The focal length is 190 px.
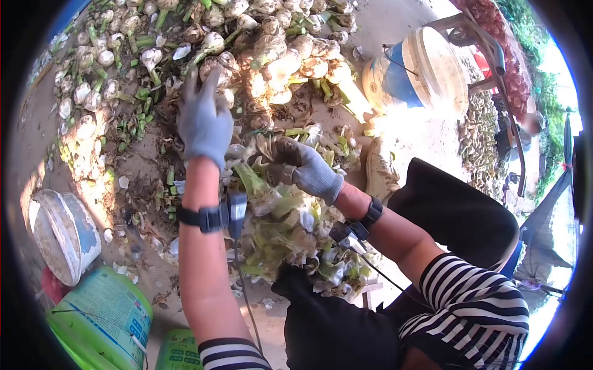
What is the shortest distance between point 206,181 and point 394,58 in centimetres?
49.3

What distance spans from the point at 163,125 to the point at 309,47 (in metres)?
0.382

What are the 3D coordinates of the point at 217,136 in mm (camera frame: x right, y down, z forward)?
(-104, -54, 225)

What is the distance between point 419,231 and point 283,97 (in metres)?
0.373

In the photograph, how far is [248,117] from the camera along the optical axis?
15.43 inches

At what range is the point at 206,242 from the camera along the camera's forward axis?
213 millimetres

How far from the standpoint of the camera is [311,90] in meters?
0.465

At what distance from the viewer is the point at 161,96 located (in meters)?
0.326

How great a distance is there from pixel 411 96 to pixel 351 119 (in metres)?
0.187

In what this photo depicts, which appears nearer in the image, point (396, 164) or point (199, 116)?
point (199, 116)

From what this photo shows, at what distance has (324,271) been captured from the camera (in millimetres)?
422

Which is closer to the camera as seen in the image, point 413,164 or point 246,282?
point 413,164

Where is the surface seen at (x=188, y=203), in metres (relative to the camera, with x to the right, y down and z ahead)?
(-0.141, 0.032, 0.213)

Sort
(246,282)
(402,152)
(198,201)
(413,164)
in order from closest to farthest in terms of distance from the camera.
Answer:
(198,201)
(413,164)
(246,282)
(402,152)

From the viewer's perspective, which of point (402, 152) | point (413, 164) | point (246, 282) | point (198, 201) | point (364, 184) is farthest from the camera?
point (402, 152)

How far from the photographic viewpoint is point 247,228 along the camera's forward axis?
37.9cm

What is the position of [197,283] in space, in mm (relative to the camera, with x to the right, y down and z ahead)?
(-128, 133, 188)

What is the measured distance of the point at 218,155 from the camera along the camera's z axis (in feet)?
0.760

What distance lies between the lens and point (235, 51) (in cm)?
32.7

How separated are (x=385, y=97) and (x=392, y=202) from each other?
293mm

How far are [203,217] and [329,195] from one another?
18.1 cm

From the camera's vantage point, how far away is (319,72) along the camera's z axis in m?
0.369
